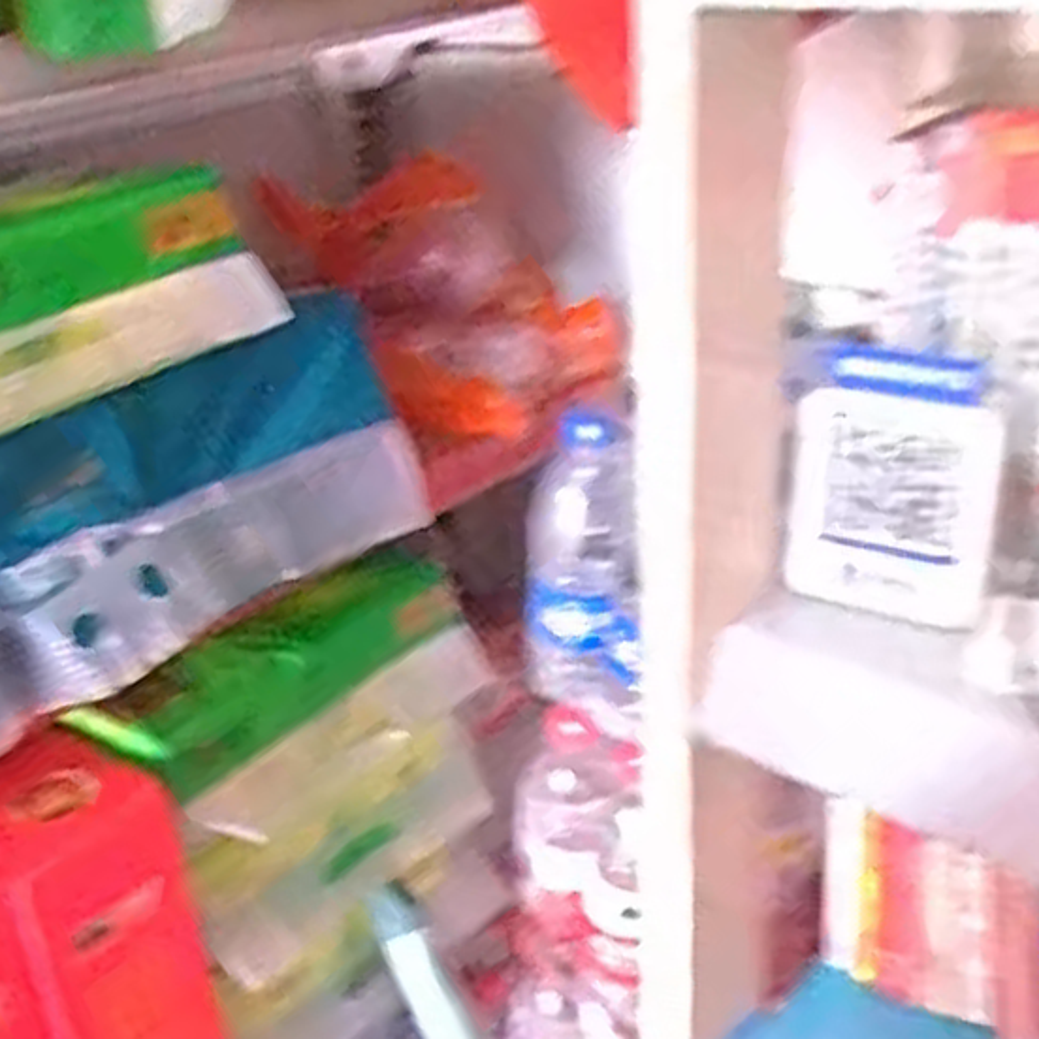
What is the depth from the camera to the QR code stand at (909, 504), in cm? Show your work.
Edges: (895, 348), (895, 618)
Real size parallel to the image plane: about 13.4 cm
Size in pixels = 618 - 348 = 270 px
Focal length: about 1360 px
Distance = focal length * real size / size in pixels = 1360 * 13.4 / 270 = 67.5 cm
